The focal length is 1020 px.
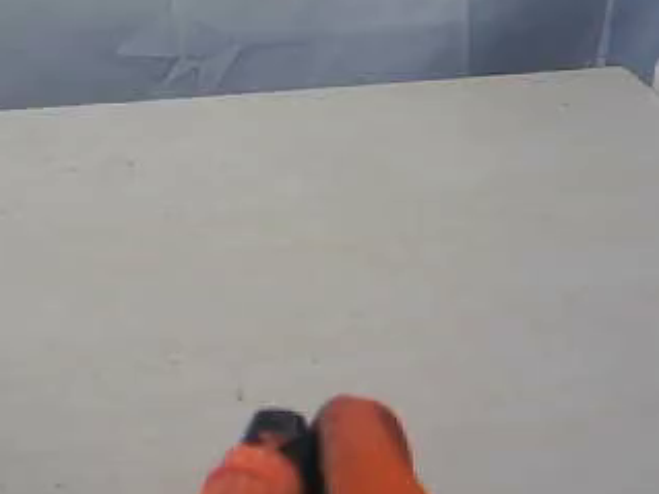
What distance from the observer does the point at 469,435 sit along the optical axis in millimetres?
415

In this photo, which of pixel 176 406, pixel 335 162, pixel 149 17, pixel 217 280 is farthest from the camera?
pixel 149 17

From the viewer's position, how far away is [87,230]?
550 mm

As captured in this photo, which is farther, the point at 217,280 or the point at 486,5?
the point at 486,5

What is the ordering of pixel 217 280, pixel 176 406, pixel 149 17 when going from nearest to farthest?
pixel 176 406 → pixel 217 280 → pixel 149 17

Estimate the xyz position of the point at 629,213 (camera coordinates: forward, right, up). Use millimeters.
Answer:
(565, 165, 18)

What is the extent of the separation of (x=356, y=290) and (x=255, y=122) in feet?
0.667

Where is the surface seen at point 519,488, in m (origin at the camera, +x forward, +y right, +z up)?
(0.390, 0.072, -0.091)

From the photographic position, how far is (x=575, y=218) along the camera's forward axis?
0.561 metres

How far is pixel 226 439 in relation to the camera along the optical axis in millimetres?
413

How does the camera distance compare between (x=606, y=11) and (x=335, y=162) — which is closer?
(x=335, y=162)

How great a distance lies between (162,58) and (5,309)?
33.3cm

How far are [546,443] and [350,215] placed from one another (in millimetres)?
195

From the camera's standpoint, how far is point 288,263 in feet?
1.715

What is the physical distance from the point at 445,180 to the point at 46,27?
33.7 centimetres

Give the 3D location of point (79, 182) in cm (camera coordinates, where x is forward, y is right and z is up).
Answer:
(59.5, -14.6, 3.8)

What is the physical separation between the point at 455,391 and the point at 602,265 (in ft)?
0.426

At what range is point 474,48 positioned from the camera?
81.0cm

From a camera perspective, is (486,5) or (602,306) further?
(486,5)

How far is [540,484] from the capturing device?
1.286 feet

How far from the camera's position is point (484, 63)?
2.688ft

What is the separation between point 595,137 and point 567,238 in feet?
0.428

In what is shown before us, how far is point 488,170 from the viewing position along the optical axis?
2.002 feet
